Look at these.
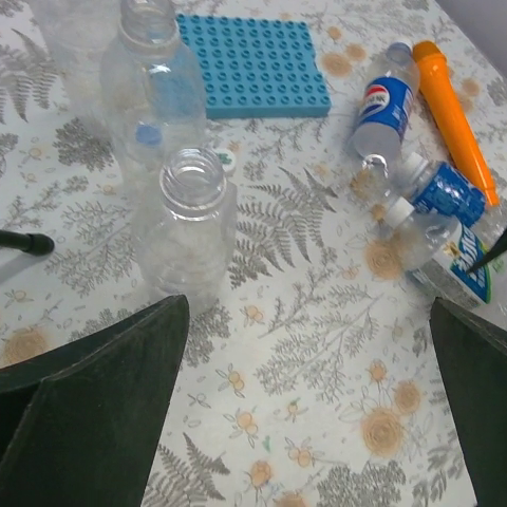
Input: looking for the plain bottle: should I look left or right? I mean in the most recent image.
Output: left
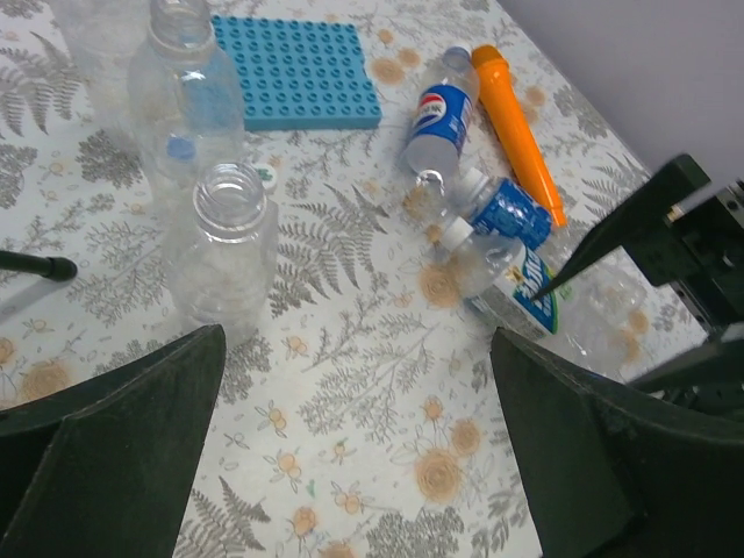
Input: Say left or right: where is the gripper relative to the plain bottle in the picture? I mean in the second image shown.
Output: right
